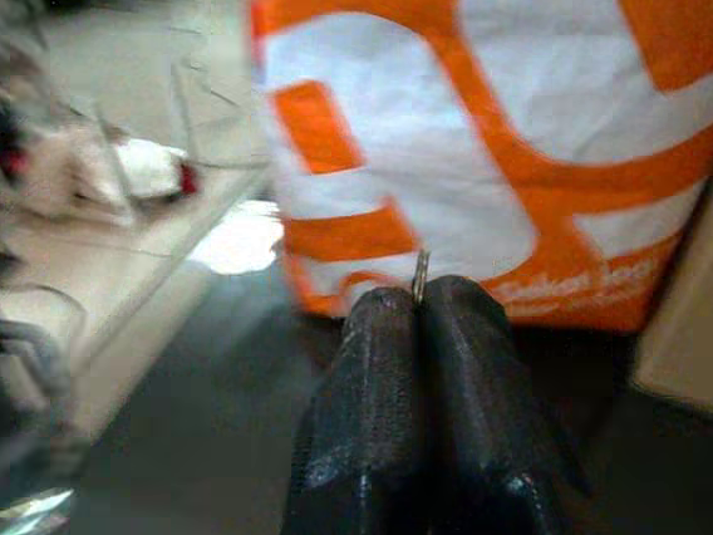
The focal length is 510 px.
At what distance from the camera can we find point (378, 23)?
0.255 meters

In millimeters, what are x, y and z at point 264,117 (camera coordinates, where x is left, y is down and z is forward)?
(59, -96, 321)

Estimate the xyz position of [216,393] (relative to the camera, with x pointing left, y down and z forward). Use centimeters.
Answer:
(9.9, 8.9, 36.2)

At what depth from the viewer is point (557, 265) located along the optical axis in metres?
0.313

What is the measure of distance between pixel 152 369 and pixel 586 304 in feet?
1.025

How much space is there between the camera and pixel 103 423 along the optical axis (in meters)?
0.349

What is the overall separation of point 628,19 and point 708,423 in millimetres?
256

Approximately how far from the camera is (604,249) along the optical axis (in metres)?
0.302

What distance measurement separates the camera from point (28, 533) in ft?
0.969

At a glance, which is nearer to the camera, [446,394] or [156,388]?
[446,394]

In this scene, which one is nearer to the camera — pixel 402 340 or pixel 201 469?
pixel 402 340

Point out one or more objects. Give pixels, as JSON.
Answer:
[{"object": "keys", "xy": [421, 275]}]

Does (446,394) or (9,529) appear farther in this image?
(9,529)

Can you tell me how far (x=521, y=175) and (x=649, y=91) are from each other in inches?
2.88

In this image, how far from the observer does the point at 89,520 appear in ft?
0.982

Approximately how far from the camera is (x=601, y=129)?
254 mm

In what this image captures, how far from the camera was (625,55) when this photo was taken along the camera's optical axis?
0.760 feet

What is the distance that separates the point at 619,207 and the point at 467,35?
131mm
